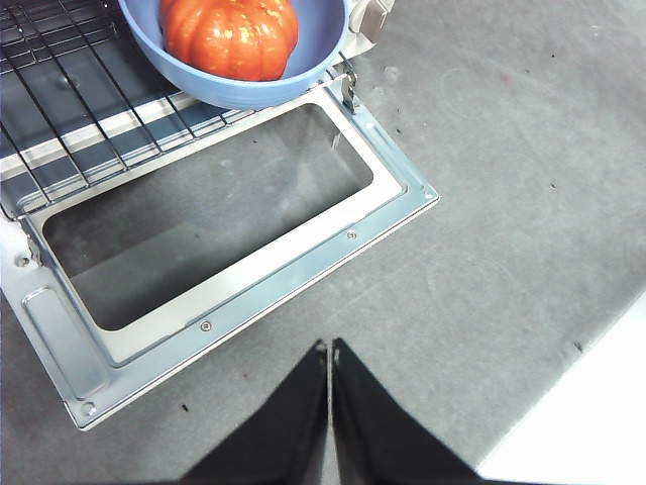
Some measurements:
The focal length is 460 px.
Tell me how far the end effector's fingertips are from the pumpkin located at [236, 39]. (in cm)
My estimate: 22.8 cm.
From where this photo was taken, how far away is the blue bowl located at [321, 17] in cm?
Close to 32.5 cm.
How far above or below the gripper's pointing line does the blue bowl located at [321, 17] sit in the in-hand camera in cm?
10.6 cm up.
What side-to-side motion aligns the claw with the blue bowl located at [321, 17] in cm?
That's 0.8 cm left.
